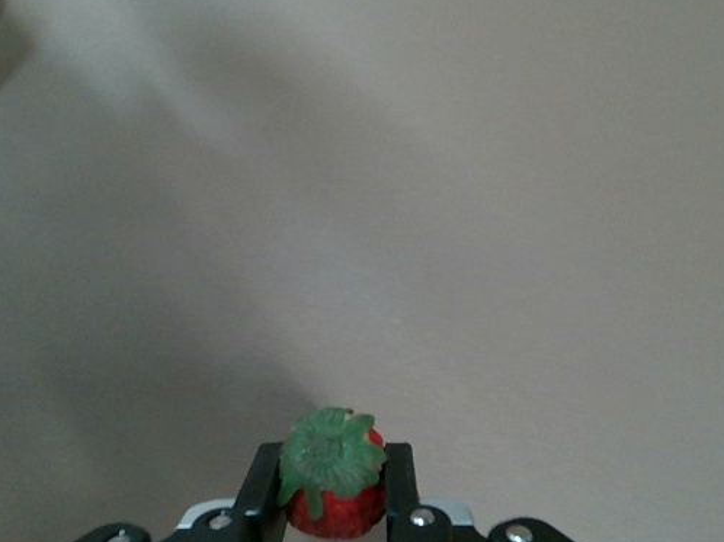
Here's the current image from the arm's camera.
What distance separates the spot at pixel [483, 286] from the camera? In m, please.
0.228m

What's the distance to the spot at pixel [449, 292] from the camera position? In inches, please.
9.0in

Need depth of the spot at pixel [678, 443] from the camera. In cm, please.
20.0cm

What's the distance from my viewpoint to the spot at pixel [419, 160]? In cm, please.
25.4cm

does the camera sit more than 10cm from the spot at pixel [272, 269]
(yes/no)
yes

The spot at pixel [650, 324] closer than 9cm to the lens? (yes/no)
no

